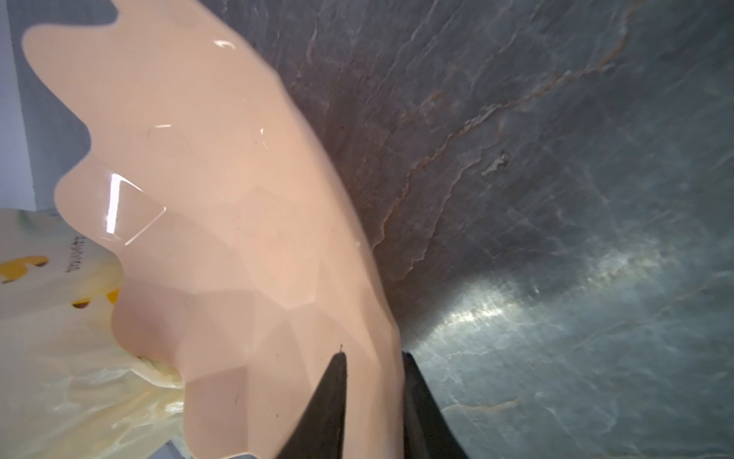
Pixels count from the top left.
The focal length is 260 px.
Pixel (265, 25) appears at a camera distance of 13.1 cm.
The actual distance between pixel (413, 158) and pixel (401, 97) is close to 2.4 cm.
The camera sees pixel (413, 158) at a depth of 11.2 cm.
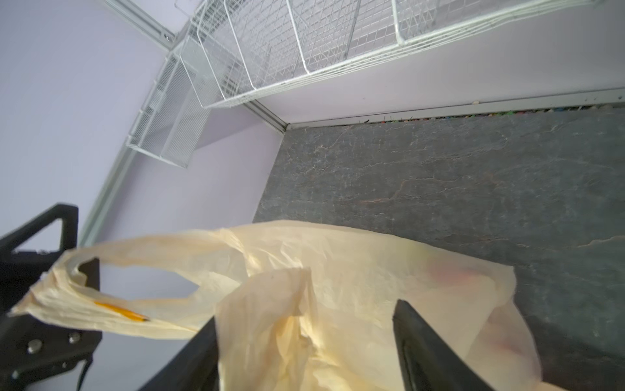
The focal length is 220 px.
Pixel (94, 129) appears at a camera distance of 52.4 cm.
The actual distance between pixel (428, 317) and pixel (234, 331) is close to 18.5 cm.
The camera sees pixel (263, 320) at a depth of 8.6 cm.
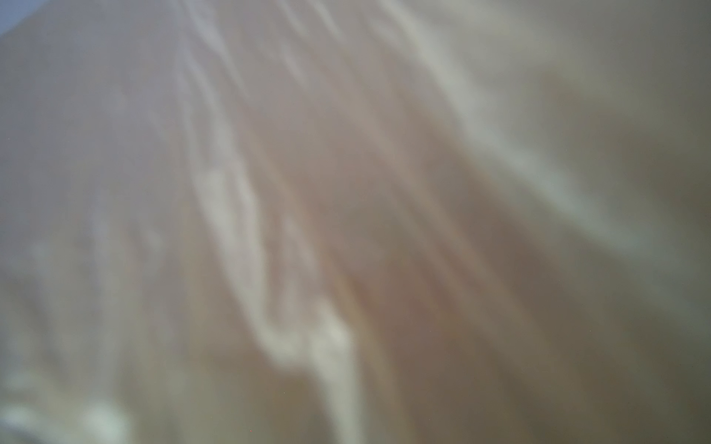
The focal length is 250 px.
Pixel (463, 365) appears at a camera distance of 8.7 cm.
The actual distance between pixel (479, 338) and pixel (248, 376) is close to 9.0 cm.
The camera sees pixel (479, 338) at a depth of 8.8 cm.
